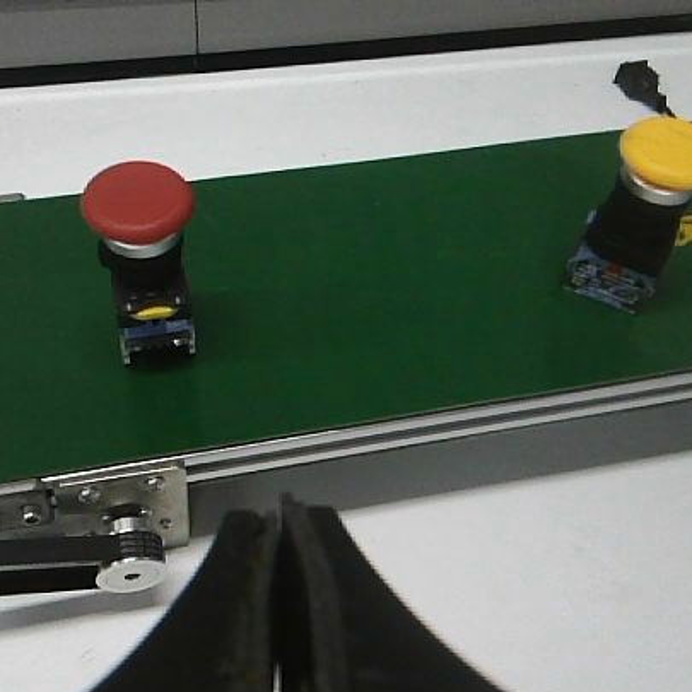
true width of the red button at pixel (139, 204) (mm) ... 37
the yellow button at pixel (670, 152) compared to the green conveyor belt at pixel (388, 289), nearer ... yellow button
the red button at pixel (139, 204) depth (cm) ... 28
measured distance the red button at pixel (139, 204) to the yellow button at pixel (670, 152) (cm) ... 20
